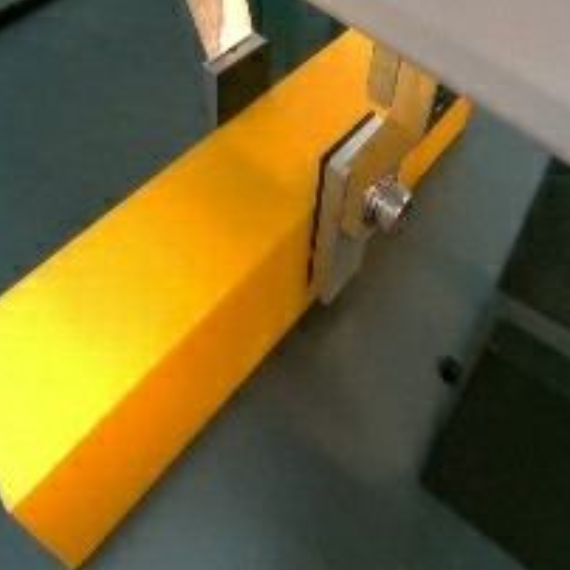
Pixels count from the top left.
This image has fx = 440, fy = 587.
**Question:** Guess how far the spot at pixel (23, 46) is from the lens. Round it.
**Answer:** It's roughly 23 cm from the lens.

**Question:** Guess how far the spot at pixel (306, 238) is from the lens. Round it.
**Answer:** It's roughly 12 cm from the lens.

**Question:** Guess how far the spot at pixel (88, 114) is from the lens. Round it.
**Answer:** It's roughly 20 cm from the lens.

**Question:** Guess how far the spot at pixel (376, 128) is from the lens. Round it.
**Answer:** It's roughly 11 cm from the lens.

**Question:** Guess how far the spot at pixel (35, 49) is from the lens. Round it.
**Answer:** It's roughly 23 cm from the lens.

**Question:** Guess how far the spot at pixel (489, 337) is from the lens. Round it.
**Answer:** It's roughly 9 cm from the lens.

